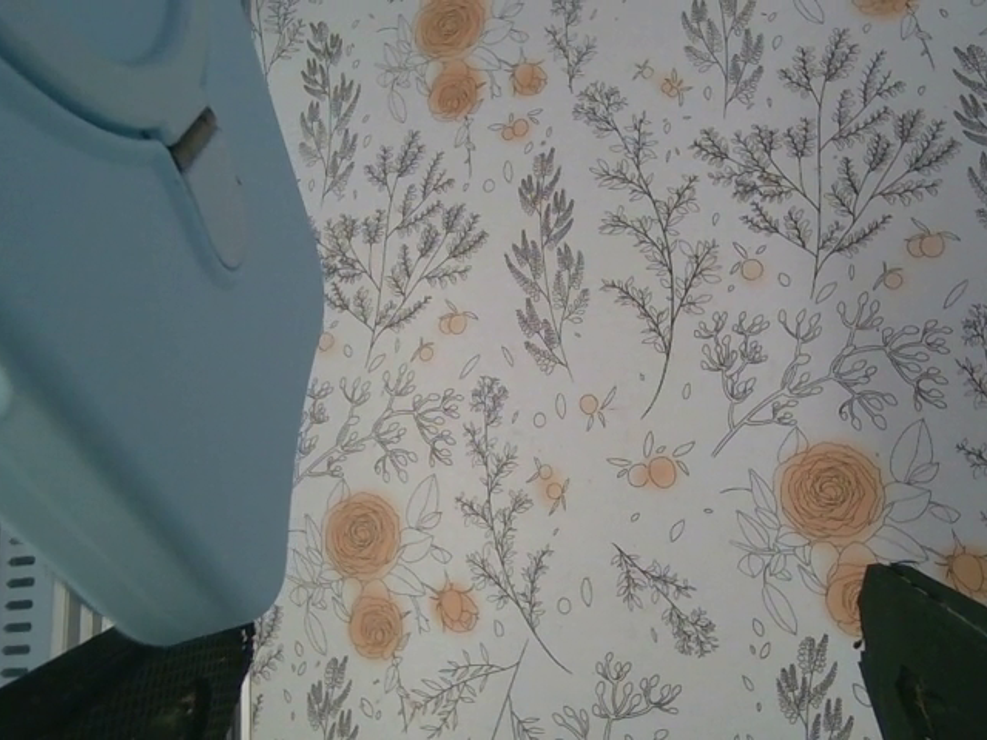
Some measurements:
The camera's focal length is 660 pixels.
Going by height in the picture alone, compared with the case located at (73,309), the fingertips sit lower.
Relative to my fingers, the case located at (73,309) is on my left.
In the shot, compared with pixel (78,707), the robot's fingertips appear higher.
